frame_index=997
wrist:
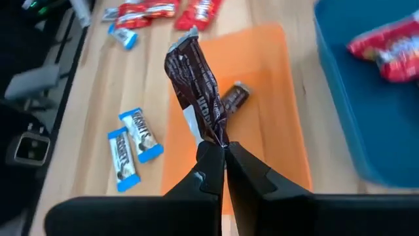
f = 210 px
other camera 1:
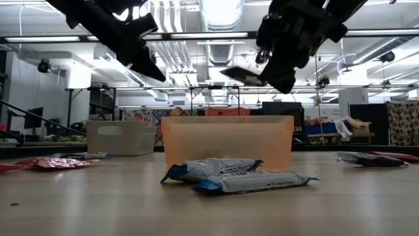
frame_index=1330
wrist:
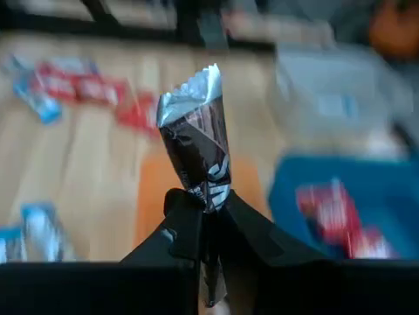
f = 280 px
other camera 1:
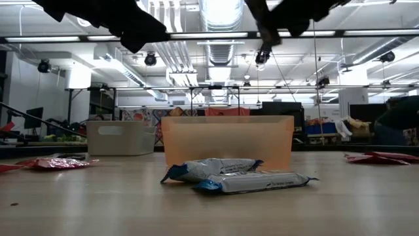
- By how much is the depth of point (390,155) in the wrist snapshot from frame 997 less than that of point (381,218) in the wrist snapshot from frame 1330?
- 0.202 m
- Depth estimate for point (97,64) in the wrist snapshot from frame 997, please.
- 0.425 m
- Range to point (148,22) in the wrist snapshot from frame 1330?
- 0.590 m
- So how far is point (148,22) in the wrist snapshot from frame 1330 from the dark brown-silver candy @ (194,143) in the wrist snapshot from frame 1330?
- 0.590 m
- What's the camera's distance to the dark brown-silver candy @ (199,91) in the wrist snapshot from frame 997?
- 0.101 m
